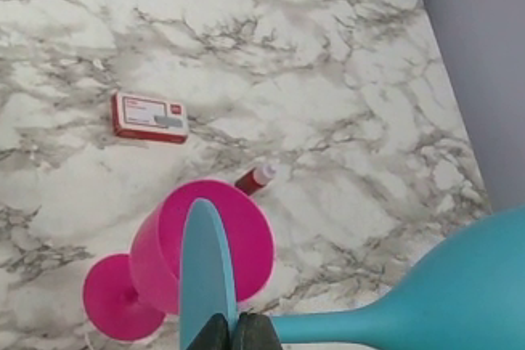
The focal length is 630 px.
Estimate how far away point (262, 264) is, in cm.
41.6
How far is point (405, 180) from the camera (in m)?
0.766
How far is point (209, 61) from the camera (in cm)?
65.5
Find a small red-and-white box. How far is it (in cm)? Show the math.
Position in the image: (140, 116)
Opposite edges: (113, 113), (187, 121)
Apparent size = √((187 - 113)² + (121 - 113)²) = 74 px
Physical size ≈ 7.0 cm
Distance = focal length · physical size / apparent size = 630 · 7.0 / 74 = 59.6 cm
